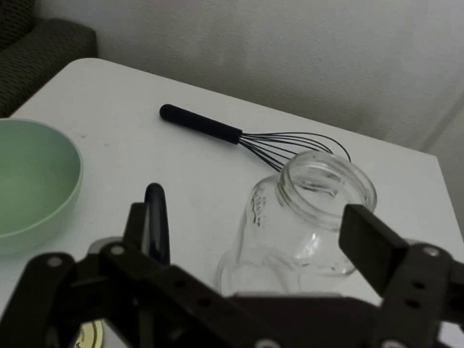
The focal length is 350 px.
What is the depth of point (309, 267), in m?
0.211
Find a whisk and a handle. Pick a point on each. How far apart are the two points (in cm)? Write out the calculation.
Whisk: pixel (274, 146), depth ≈ 50.4 cm
Handle: pixel (173, 114), depth ≈ 50.5 cm
Offset across the image ≈ 15.1 cm
Depth offset = 50.5 - 50.4 = 0.1 cm
Straight-line distance = √(offset across the image² + depth offset²) = √(15.1² + 0.1²) = 15.1 cm
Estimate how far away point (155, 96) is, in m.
0.557
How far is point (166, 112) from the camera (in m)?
0.506
